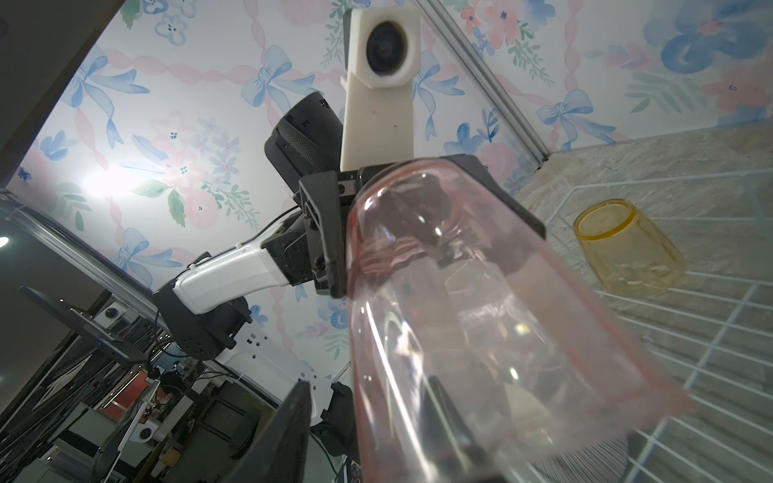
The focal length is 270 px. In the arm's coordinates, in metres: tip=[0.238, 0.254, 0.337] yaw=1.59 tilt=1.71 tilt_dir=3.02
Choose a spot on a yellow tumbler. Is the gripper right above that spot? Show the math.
Yellow tumbler: pixel (627, 250)
Spot straight below the gripper: below the image
Gap right in the image ≈ 0.200 m
Gap up in the image ≈ 0.203 m
Image right, in the arm's axes = (cos(yaw), sin(yaw)) = (cos(1.59), sin(1.59)) = (-0.019, 1.000)
Image up, in the arm's axes = (-sin(yaw), cos(yaw)) = (-1.000, -0.019)
Move = gap right × image right + gap up × image up = 0.200 × (-0.019, 1.000) + 0.203 × (-1.000, -0.019) = (-0.207, 0.196) m
Target = tip + move = (0.238, 0.254) + (-0.207, 0.196) = (0.031, 0.450) m
Distance to move = √((-0.207)² + 0.196²) = 0.285 m
Lined up (within 0.02 m)? 0.285 ≥ 0.02, so no
